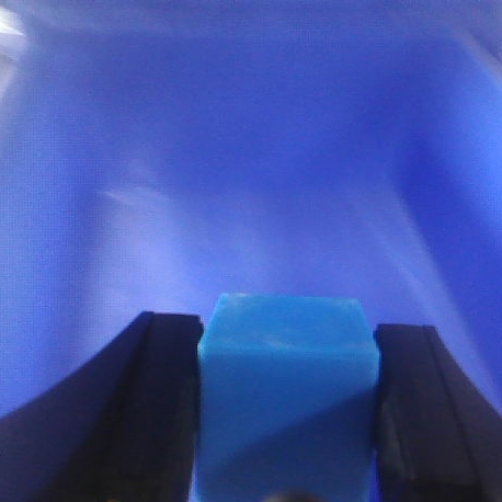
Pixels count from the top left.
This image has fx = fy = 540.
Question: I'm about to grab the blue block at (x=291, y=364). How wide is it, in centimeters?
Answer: About 3.2 cm, judging by the image.

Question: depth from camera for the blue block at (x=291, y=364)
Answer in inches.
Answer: Its depth is about 3.9 in.

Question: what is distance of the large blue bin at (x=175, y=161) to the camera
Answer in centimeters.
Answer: I'd estimate 48.4 cm.

